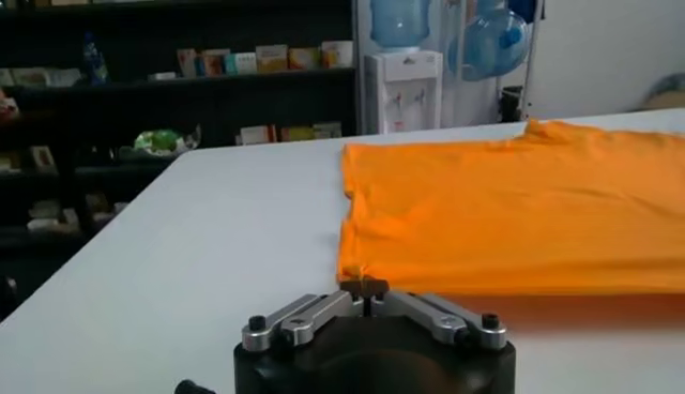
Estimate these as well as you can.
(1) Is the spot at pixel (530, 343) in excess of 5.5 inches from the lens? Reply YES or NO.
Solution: YES.
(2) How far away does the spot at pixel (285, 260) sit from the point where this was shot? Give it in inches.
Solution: 13.1 inches.
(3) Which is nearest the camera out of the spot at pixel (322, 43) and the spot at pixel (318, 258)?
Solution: The spot at pixel (318, 258).
